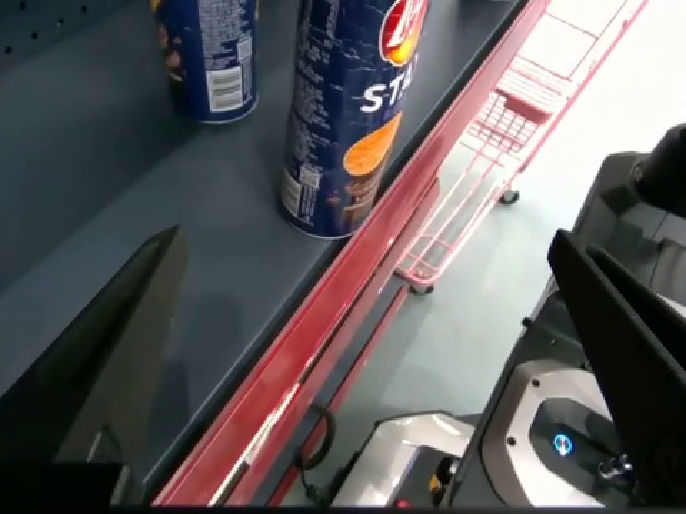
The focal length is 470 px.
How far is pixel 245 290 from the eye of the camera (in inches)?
11.41

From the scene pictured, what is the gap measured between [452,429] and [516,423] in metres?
0.68

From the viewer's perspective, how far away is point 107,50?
1.256 ft

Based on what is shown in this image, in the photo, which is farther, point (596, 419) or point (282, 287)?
point (596, 419)

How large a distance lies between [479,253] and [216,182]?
4.425ft

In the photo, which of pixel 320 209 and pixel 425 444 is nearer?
pixel 320 209

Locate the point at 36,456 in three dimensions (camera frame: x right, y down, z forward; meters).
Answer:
(-0.044, 0.028, 0.065)

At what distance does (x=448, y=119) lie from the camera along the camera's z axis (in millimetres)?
414

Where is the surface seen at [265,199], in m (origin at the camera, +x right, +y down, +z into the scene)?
(-0.056, -0.041, 0.330)

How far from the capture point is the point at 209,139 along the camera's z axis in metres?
0.35

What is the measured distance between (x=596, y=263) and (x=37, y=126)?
1.203ft

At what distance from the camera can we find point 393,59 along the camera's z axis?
21.2 cm

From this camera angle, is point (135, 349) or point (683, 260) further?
point (683, 260)

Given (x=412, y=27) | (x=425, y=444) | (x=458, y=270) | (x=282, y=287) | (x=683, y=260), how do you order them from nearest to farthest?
(x=412, y=27) < (x=282, y=287) < (x=683, y=260) < (x=425, y=444) < (x=458, y=270)

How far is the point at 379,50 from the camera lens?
8.11 inches

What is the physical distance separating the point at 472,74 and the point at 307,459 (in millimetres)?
912

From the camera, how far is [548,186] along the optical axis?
5.875 feet

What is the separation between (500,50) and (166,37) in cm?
34.4

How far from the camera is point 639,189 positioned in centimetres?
53.7

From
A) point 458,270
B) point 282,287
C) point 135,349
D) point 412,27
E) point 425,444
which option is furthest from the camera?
point 458,270

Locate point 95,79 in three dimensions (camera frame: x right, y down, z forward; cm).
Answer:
(-19.5, -13.9, 36.3)

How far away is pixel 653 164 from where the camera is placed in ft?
1.71

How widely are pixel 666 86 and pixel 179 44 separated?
2.42 meters
